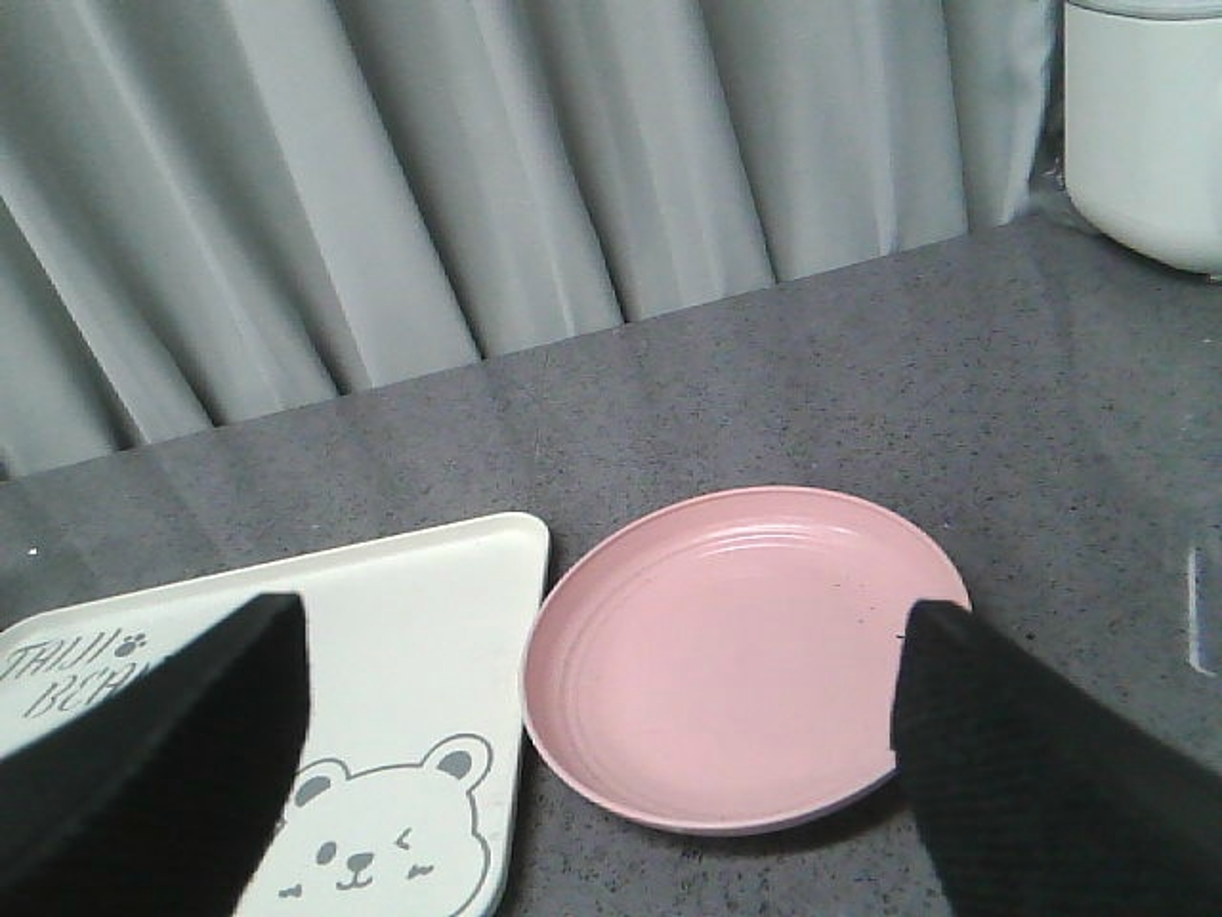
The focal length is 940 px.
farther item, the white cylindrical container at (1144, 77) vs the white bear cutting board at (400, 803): the white cylindrical container
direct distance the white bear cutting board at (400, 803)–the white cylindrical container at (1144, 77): 56.3 centimetres
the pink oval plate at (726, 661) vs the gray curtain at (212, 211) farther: the gray curtain
